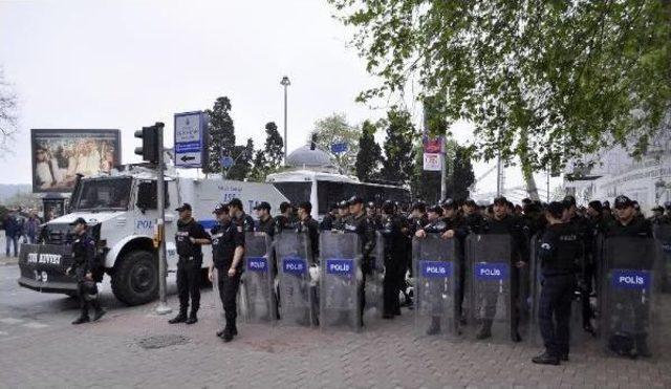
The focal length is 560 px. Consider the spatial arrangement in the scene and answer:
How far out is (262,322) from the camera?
844 cm

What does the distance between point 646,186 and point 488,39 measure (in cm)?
1835

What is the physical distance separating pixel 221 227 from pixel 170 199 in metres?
3.75

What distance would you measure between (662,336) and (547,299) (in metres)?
2.16

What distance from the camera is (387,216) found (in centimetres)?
917

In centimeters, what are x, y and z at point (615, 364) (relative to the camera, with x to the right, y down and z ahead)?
(300, 182, 600)

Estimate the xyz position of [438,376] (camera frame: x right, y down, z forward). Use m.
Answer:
(1.06, 1.87, 5.75)

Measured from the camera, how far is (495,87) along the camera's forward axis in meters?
7.55

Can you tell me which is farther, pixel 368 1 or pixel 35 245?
pixel 35 245

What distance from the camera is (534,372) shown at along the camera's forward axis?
576cm

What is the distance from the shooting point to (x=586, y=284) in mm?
7258

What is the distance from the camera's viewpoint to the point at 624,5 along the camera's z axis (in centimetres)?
661

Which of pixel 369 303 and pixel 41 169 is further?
pixel 41 169

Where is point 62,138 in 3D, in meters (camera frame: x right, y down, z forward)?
(-15.24, -3.10, 31.31)

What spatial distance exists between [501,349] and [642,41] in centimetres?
455

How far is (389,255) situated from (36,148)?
28.2 meters

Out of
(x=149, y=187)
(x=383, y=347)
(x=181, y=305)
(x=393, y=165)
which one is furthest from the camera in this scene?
(x=393, y=165)

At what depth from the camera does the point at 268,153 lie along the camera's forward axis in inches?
1996

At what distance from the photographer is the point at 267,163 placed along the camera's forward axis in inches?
1923

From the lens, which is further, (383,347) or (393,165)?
(393,165)

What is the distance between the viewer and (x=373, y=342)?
23.6 feet

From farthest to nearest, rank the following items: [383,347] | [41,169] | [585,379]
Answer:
[41,169] → [383,347] → [585,379]

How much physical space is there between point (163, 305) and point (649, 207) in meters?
19.9
